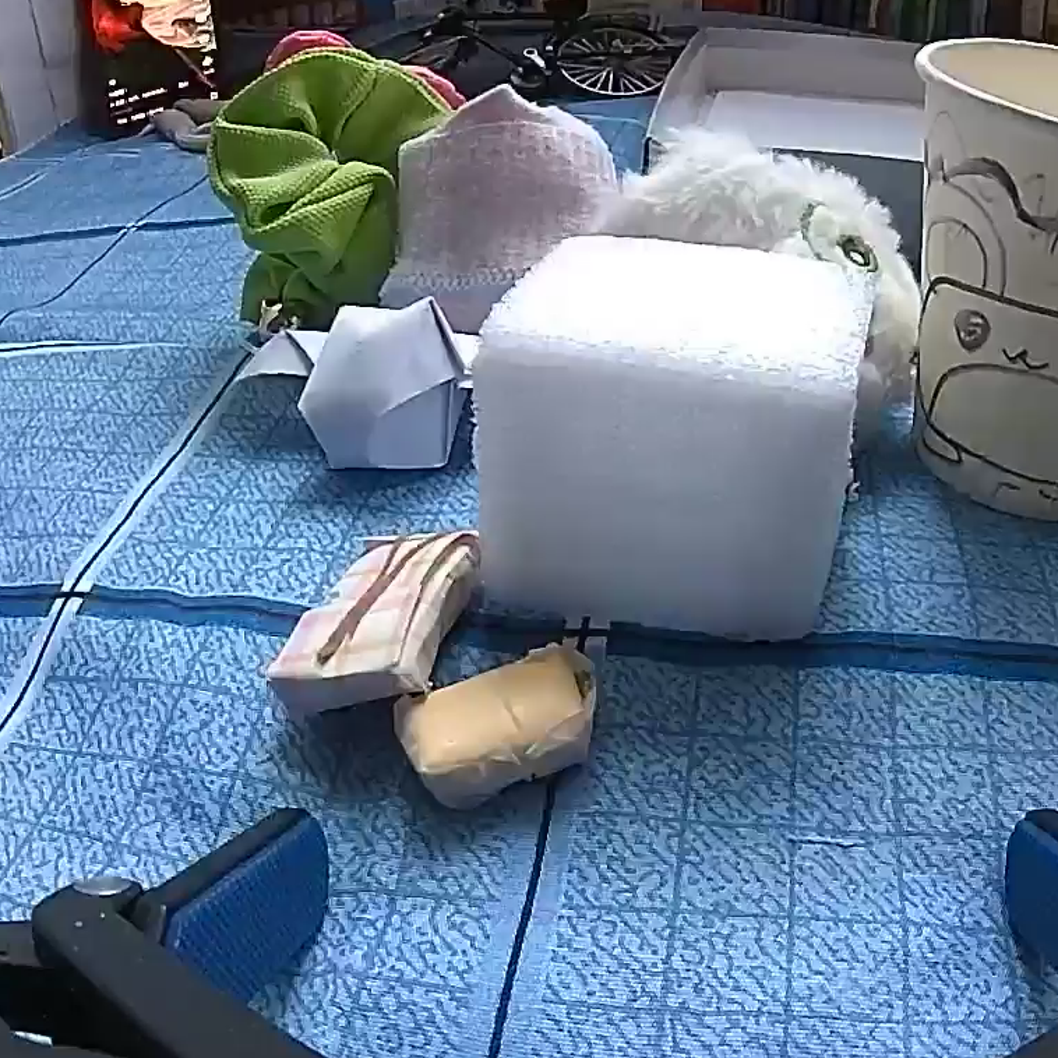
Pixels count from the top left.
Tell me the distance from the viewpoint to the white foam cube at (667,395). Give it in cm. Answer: 15.8 centimetres
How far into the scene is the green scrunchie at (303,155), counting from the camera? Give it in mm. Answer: 242 millimetres
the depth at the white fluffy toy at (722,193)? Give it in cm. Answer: 22.5 centimetres
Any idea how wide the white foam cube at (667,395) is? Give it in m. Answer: 0.060 metres
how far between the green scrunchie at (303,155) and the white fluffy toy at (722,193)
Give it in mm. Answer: 110 millimetres
